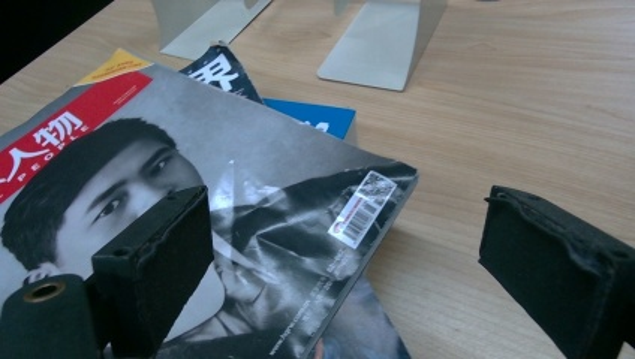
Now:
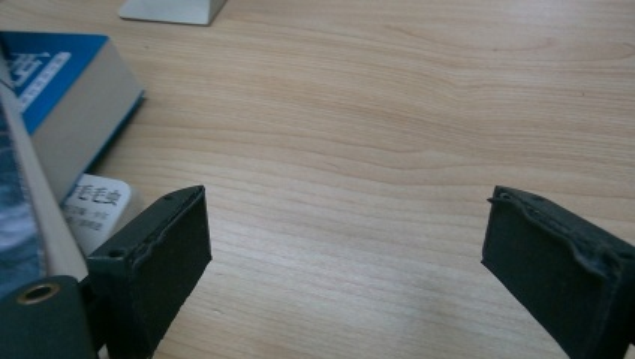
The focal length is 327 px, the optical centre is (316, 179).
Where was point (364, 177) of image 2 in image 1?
hidden
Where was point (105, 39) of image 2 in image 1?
[354, 113]
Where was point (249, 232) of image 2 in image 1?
[478, 295]
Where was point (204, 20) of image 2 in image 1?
[400, 86]
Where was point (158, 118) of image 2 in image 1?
hidden
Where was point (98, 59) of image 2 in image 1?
[349, 129]
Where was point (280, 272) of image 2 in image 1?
[517, 339]
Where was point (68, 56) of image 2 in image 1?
[327, 126]
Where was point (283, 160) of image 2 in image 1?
hidden
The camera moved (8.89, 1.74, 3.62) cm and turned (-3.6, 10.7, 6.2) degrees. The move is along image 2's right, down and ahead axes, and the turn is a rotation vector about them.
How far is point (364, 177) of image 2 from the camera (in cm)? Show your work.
In image 1: hidden, so can't triangulate
Depth ≈ 15.9 cm
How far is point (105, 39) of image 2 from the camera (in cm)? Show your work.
In image 1: (354, 113)
Lens distortion: small
Corrected for the turn = (354, 113) rotated by (3.6, -10.7, -6.2) degrees = (284, 91)
Parallax in x = 284 - 105 = 179 px
Pixels from centre = 284 - 316 = -32 px
Depth = (focal length * move right - pixels from centre * move ahead) / parallax = (327 * 8.89 - (-32) * 3.62) / 179 = (2907.03 - (-115.84)) / 179 = 3022.87 / 179 = 16.9 cm
